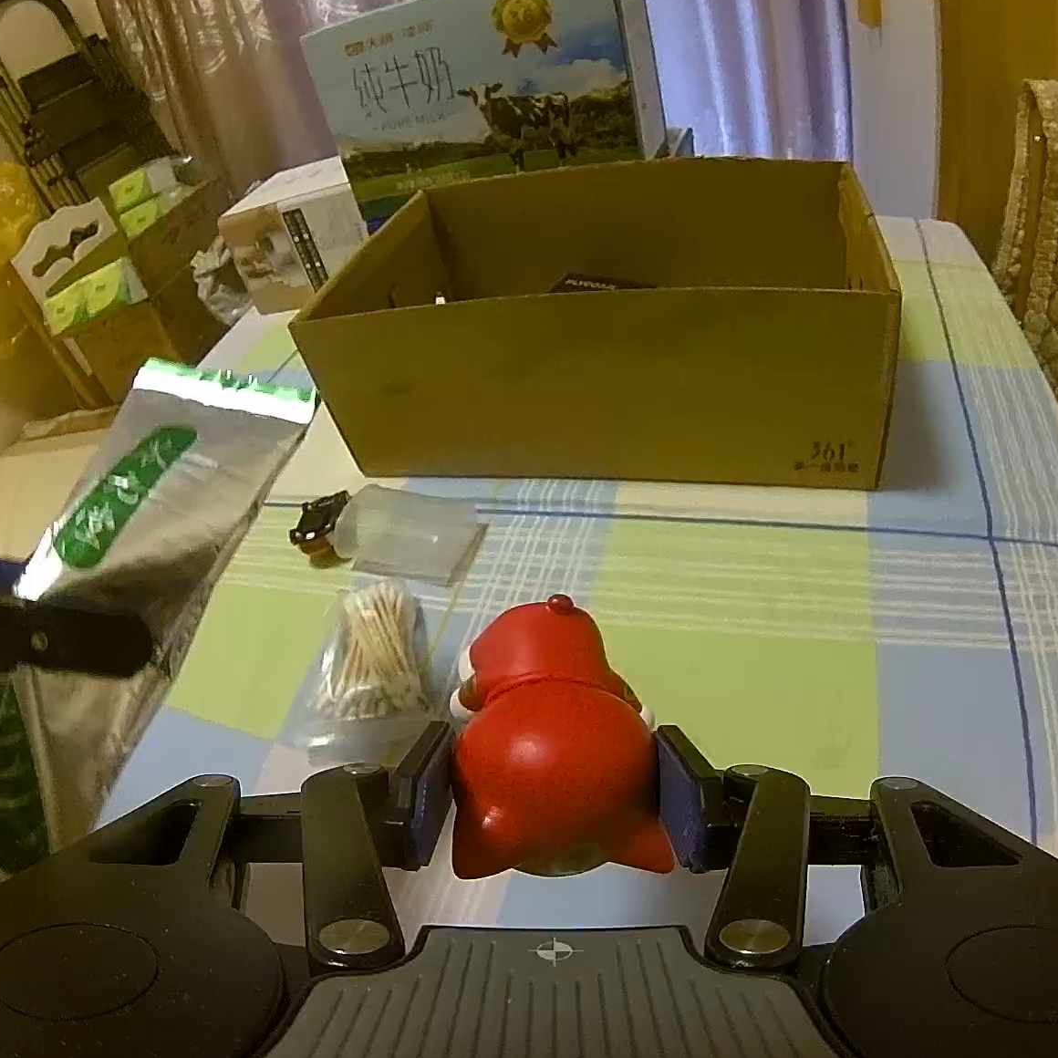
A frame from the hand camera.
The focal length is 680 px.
Of the red toy and the cardboard box near [749, 367], which is smaller once you account for perspective?

the red toy

The cardboard box near [749, 367] is where the red toy has to end up. Which way does it move, left or right?

right

When the red toy is moved over to the cardboard box near [749, 367], does it end up farther from the camera or closer to it?

farther

Quick one: in the image, is the red toy down or up from the cardboard box near [749, 367]?

down

